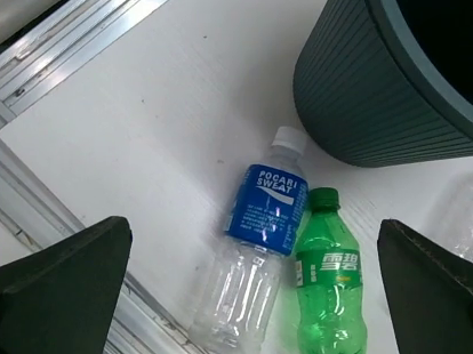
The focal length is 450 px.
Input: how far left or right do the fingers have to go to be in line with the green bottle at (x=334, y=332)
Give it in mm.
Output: right: 63 millimeters
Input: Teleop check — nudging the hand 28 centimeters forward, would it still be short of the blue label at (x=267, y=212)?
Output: no
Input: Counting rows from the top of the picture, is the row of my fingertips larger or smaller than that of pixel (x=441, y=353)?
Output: smaller
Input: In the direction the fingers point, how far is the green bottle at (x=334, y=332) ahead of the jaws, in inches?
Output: around 2.4 inches
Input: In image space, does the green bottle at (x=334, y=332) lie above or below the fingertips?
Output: below
